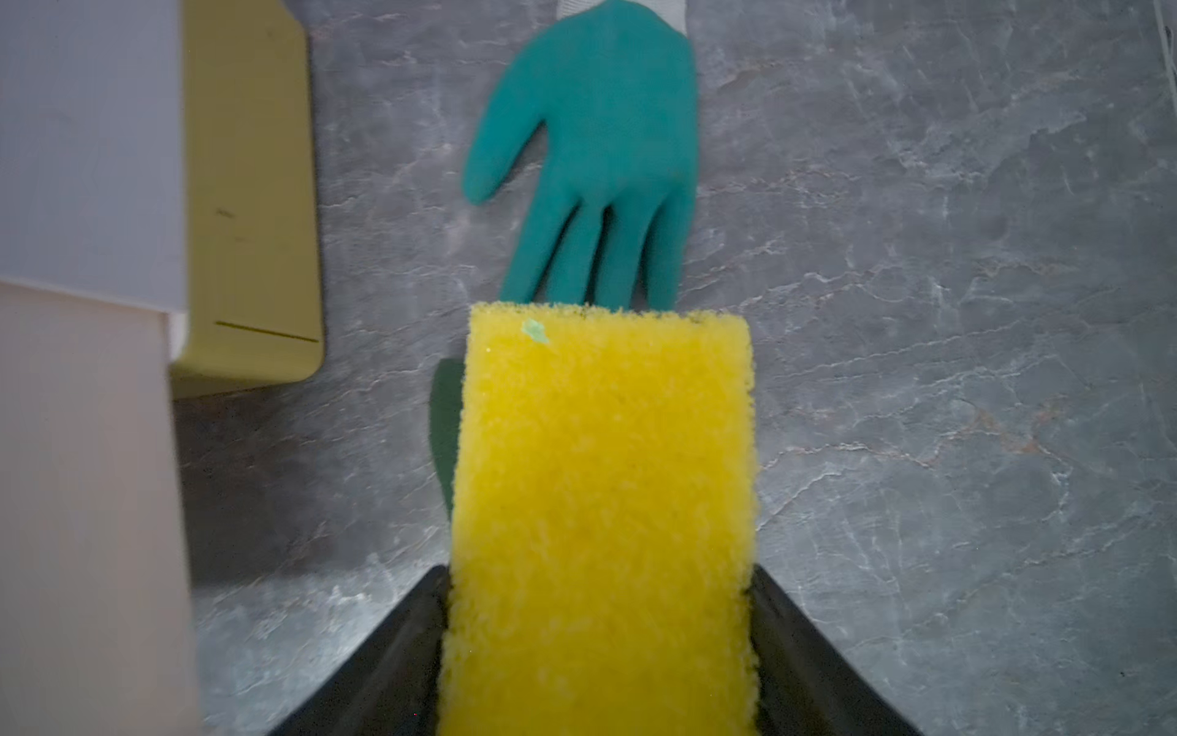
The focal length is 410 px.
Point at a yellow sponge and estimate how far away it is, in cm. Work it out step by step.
Location: (607, 499)
Endpoints: (452, 519), (753, 519)
Apparent size = 753 - 452 = 301 px
Actual size: about 5.8 cm
Depth = focal length * actual size / apparent size = 410 * 5.8 / 301 = 7.9 cm
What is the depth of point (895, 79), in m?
0.22
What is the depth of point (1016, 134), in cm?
21.4
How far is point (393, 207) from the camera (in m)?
0.23
